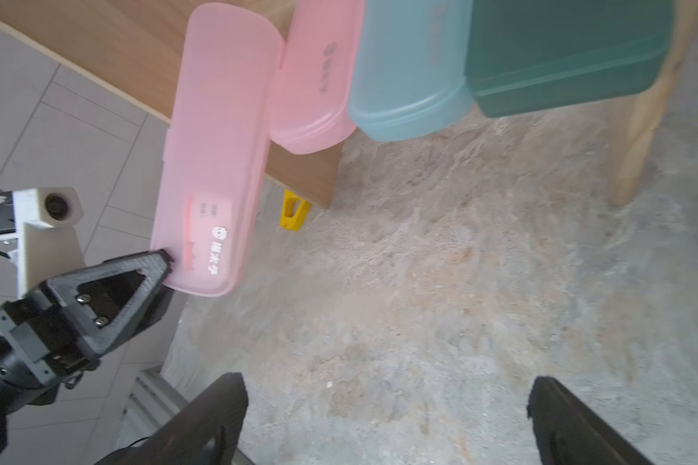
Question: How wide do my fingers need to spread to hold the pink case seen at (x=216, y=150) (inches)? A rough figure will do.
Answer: about 3 inches

